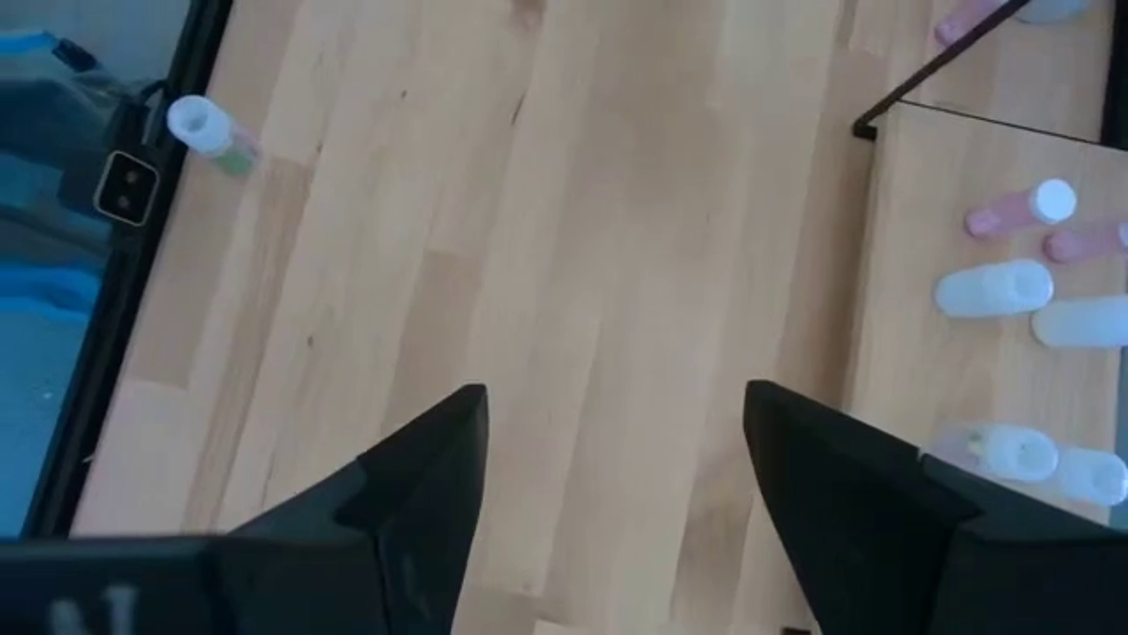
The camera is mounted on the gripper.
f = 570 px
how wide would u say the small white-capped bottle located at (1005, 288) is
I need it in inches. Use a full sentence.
The span of the small white-capped bottle located at (1005, 288) from edge to edge is 1.3 inches.
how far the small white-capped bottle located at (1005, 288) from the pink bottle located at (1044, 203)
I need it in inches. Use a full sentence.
The distance from the small white-capped bottle located at (1005, 288) to the pink bottle located at (1044, 203) is 2.3 inches.
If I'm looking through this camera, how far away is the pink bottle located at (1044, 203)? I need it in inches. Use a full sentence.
Measured from the camera, the pink bottle located at (1044, 203) is 14.0 inches away.
